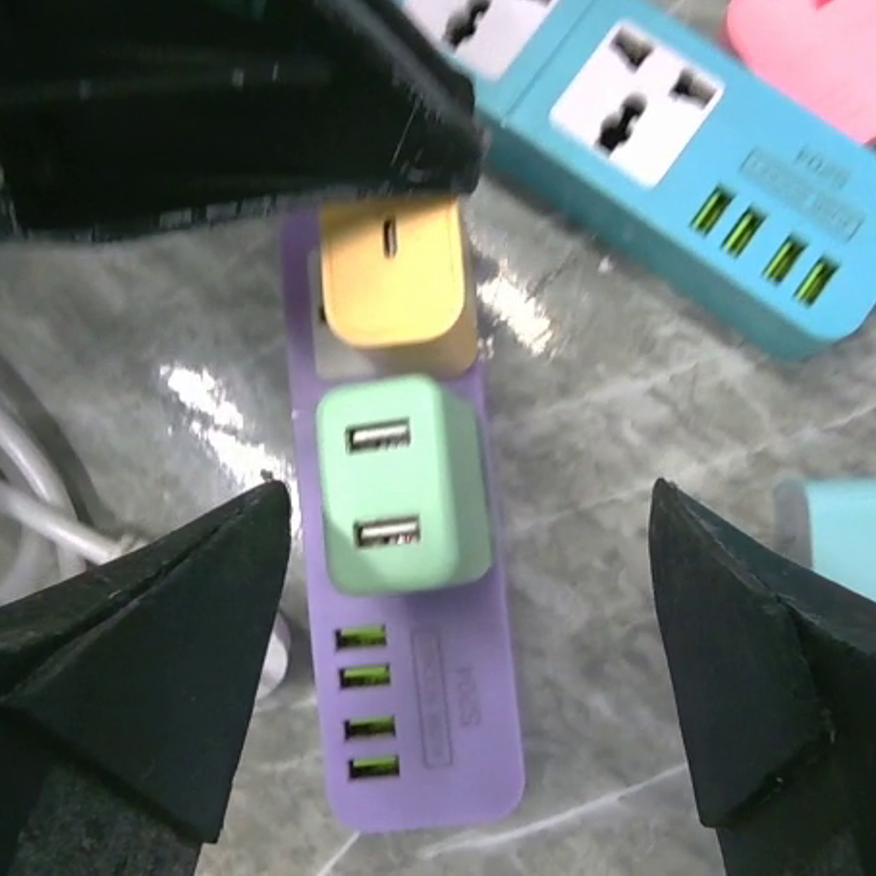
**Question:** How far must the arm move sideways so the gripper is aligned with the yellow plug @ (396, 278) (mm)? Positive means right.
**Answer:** -13

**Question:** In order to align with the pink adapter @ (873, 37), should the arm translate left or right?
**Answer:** right

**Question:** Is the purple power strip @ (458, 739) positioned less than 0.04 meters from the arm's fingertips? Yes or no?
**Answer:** No.

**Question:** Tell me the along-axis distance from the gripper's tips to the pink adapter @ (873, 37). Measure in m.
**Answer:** 0.130

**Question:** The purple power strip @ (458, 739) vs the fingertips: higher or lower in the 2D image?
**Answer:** Lower.

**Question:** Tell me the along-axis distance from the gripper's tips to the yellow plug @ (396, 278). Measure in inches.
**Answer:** 1.2

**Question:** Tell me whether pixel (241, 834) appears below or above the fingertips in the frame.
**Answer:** Below.

